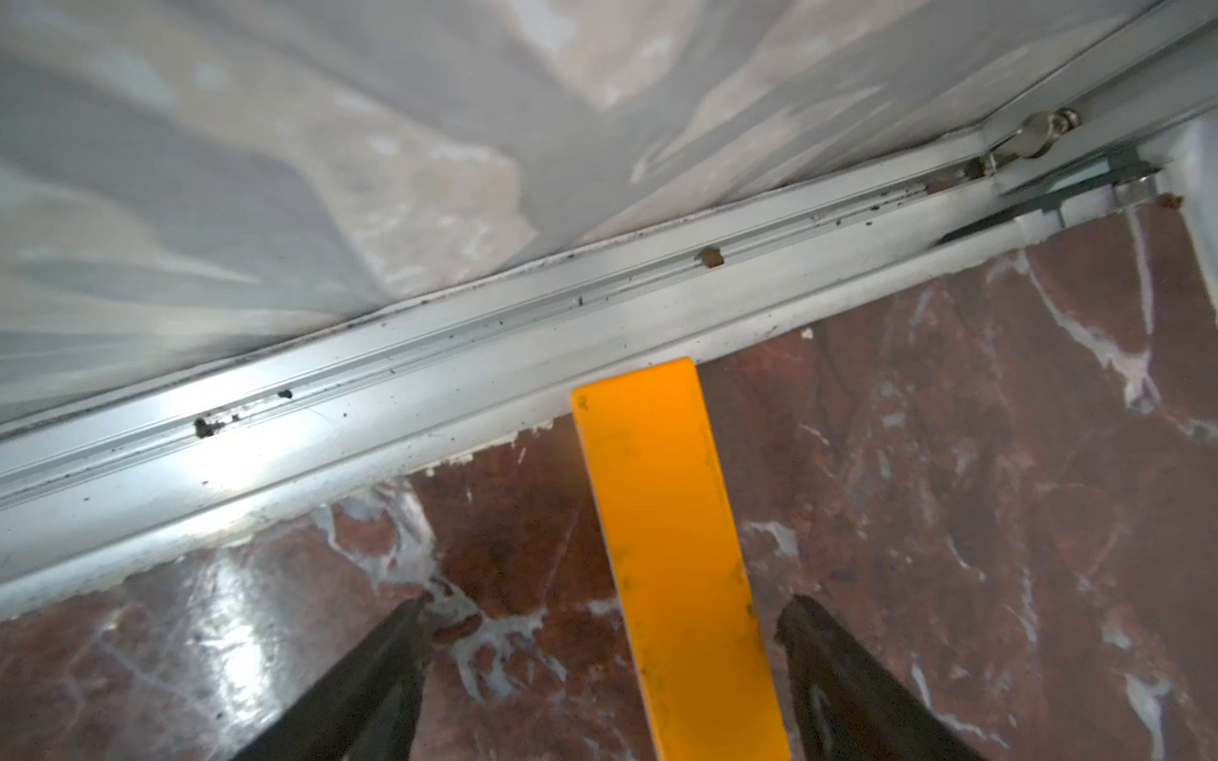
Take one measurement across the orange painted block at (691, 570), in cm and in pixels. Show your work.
True size ≈ 2.8 cm
Endpoints: (617, 588), (742, 558)
Apparent size = sqrt((742 - 617)^2 + (588 - 558)^2) = 129 px
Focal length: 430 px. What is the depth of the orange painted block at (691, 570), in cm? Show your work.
Depth = focal length * true size / apparent size = 430 * 2.8 / 129 = 9.3 cm
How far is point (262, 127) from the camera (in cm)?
6.5
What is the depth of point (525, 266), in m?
0.151
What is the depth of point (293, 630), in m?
0.096
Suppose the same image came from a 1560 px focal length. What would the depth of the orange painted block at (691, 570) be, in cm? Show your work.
Depth = focal length * true size / apparent size = 1560 * 2.8 / 129 = 33.9 cm
